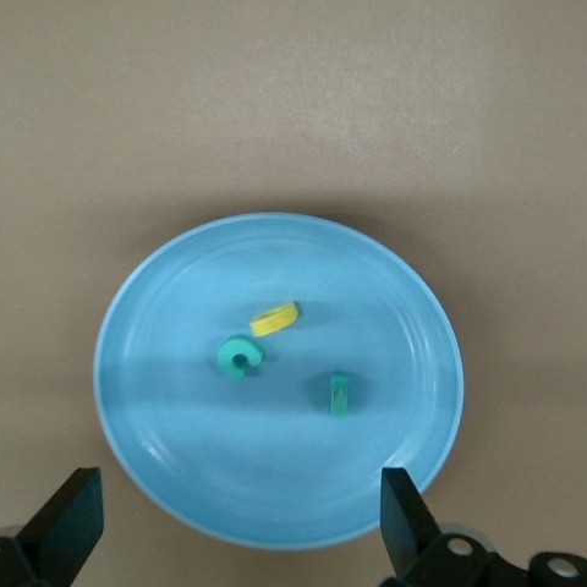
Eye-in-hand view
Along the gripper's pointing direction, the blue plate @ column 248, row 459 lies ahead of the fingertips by 12.8 centimetres.
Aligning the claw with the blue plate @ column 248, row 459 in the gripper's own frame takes 0.5 centimetres to the left and 4.9 centimetres down.
